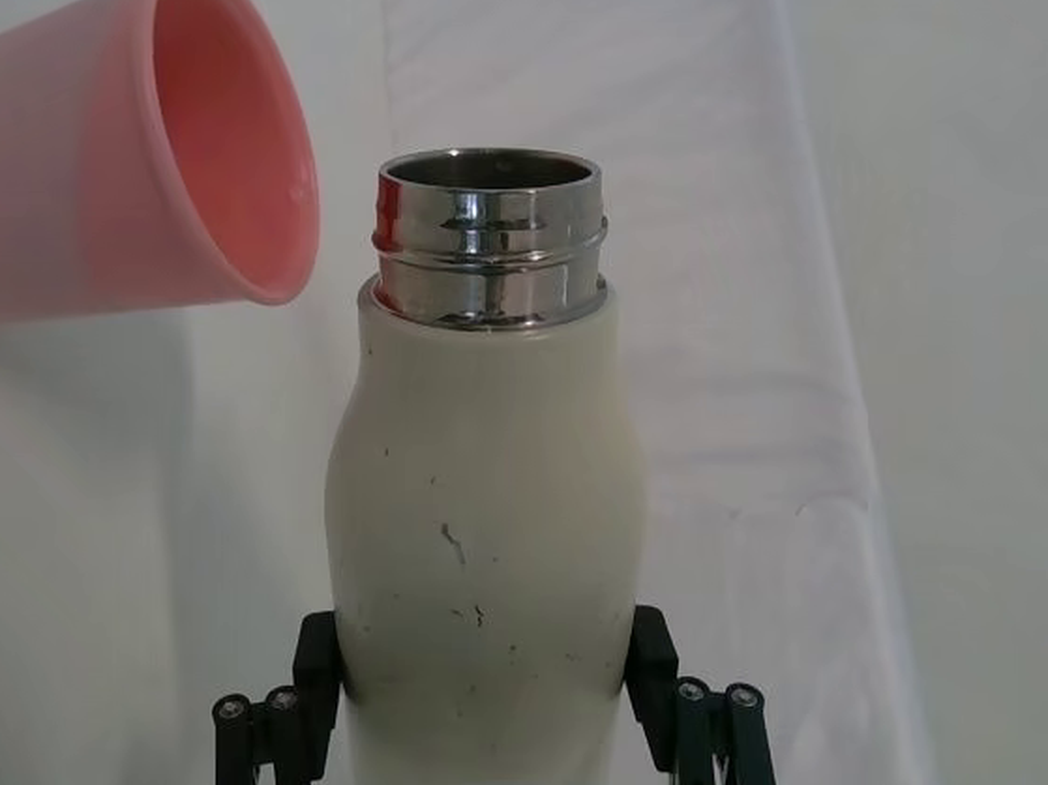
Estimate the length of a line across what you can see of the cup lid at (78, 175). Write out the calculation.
Physical size ≈ 5.6 cm
Opposite edges: (65, 8), (89, 314)
Size in pixels = √((89 − 65)² + (314 − 8)²) = 307 px
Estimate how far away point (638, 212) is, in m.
0.515
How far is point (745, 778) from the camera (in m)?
0.132
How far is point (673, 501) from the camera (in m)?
0.485
